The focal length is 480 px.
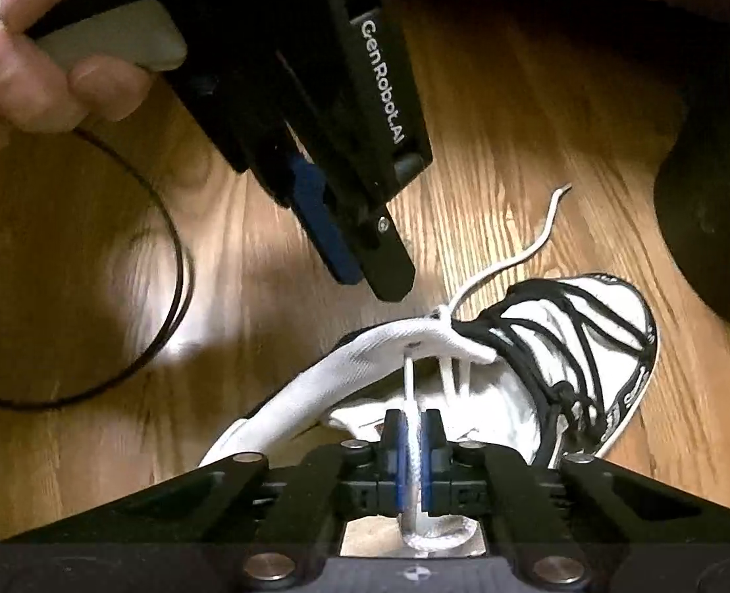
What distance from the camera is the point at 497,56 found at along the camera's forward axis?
0.426 m

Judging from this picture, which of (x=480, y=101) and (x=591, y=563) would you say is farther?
(x=480, y=101)

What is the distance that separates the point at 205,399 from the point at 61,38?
21.2 cm

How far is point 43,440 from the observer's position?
24.3 centimetres

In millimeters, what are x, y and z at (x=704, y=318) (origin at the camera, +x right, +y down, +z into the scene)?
(280, 16, 335)

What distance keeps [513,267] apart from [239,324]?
186mm

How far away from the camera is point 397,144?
12.2 centimetres

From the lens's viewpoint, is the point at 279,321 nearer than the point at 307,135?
No

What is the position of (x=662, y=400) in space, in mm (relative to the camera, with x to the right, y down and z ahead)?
(214, 75, 300)

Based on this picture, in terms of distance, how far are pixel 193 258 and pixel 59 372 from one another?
115 mm

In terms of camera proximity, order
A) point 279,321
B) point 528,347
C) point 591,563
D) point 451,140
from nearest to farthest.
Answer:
point 591,563 → point 528,347 → point 279,321 → point 451,140

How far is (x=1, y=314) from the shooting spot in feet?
0.881

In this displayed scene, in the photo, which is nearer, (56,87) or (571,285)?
(56,87)

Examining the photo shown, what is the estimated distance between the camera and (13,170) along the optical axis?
0.312 m

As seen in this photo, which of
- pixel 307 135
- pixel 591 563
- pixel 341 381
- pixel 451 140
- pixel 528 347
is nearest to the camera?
pixel 591 563

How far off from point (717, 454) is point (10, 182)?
592 mm

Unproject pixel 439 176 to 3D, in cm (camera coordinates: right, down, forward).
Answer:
(5.4, -8.9, 35.1)

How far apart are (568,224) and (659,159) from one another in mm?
162

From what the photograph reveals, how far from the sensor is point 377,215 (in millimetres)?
158

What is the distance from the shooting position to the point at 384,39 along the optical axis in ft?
0.333

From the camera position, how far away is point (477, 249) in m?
0.330

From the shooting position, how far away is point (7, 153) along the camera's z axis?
318 mm

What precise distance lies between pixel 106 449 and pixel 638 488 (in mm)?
272
